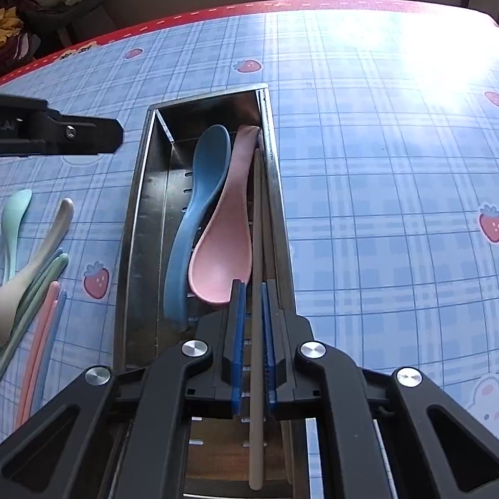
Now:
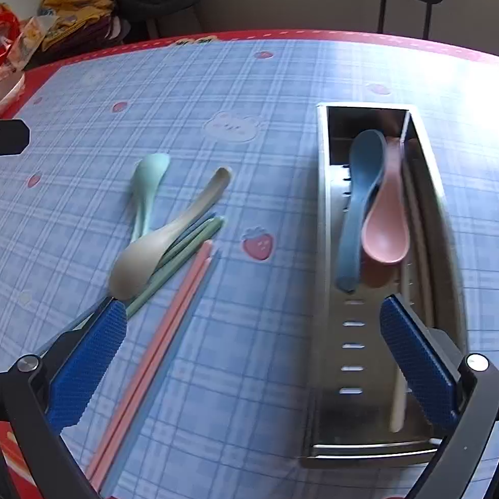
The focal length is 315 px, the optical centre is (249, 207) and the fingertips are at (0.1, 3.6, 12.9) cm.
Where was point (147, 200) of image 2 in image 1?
[12, 243]
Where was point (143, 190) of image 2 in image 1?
[7, 233]
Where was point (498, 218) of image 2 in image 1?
[397, 209]
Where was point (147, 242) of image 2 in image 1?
[7, 288]
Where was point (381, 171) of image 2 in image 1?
[223, 176]
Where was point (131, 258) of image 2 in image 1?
out of view
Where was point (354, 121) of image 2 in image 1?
[210, 113]
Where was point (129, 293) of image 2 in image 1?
[3, 340]
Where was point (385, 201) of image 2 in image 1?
[226, 214]
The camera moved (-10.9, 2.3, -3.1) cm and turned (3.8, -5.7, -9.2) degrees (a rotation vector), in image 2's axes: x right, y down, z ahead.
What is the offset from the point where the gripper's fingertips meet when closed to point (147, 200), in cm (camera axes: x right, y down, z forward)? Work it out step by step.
Same point in image 1: (12, 243)
Lens distortion: too large to triangulate
Estimated depth ≈ 28.2 cm
Right of the camera ≈ -9.5 cm
Down from the camera ≈ -0.7 cm
Offset = (right, down, depth) − fingertips = (-9.5, -0.7, 28.2) − (0.1, 3.6, 12.9) = (-9.6, -4.3, 15.3) cm
Would closing now pinch that exact spot? no
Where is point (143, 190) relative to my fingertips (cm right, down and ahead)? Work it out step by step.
Same point in image 1: (7, 233)
Lens distortion: too large to triangulate
Estimated depth ≈ 28.5 cm
Right of the camera ≈ -10.0 cm
Down from the camera ≈ -1.6 cm
Offset = (right, down, depth) − fingertips = (-10.0, -1.6, 28.5) − (0.1, 3.6, 12.9) = (-10.1, -5.2, 15.6) cm
Would closing now pinch that exact spot? no
